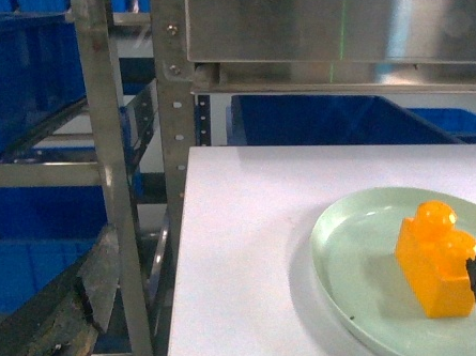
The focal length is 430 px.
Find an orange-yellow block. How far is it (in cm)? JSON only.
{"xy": [432, 250], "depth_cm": 28.6}
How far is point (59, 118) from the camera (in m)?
0.797
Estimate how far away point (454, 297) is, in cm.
27.8
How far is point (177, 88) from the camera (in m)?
0.566
